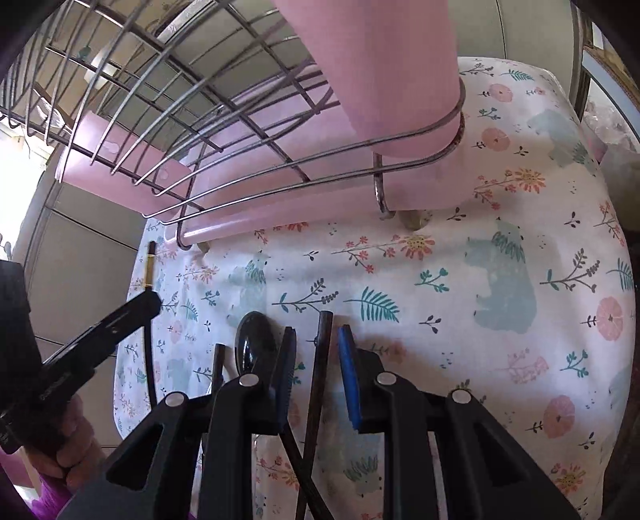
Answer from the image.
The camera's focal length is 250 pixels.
From the dark spoon at (254, 344) to the surface at (385, 305) it is 8.1 cm.
The range from the camera to the table at (520, 280) is 9.5 cm.
Between the table at (520, 280) and the surface at (419, 304), the distance is 5.8 cm.
Seen from the camera, the dark spoon at (254, 344) lies at a depth of 14.4 cm.
